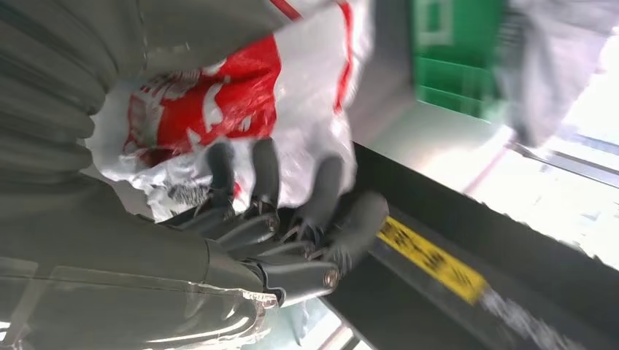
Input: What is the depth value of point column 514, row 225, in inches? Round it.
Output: 6in
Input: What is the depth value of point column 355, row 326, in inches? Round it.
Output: 7in
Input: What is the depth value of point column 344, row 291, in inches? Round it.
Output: 7in
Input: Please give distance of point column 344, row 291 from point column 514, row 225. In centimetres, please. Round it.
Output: 10cm
